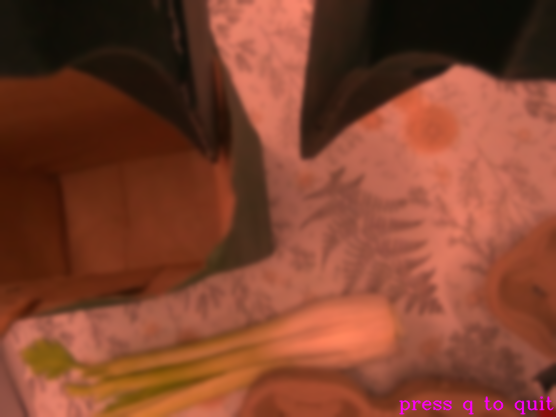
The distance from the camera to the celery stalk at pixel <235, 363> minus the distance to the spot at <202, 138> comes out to 24.2 cm.
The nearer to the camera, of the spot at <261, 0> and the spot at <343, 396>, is the spot at <343, 396>.
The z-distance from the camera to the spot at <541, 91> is 37.6 cm.
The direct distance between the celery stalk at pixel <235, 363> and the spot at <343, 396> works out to 9.9 cm.
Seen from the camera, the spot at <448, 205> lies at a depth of 37.9 cm.
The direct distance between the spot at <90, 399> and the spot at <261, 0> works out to 43.2 cm.
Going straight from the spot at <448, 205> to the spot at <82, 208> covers 34.7 cm.
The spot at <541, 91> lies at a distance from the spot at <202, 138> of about 37.0 cm.
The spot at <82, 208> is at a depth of 40.7 cm.
